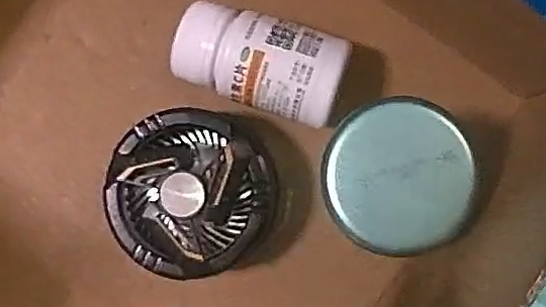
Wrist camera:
### To slide the teal round tin near 399,163 away from the centre of the photo, which side of it should you push on, left or right?
Left

### To shove the teal round tin near 399,163 toward the middle of the image, which side of it do you press on, right or left?
Right

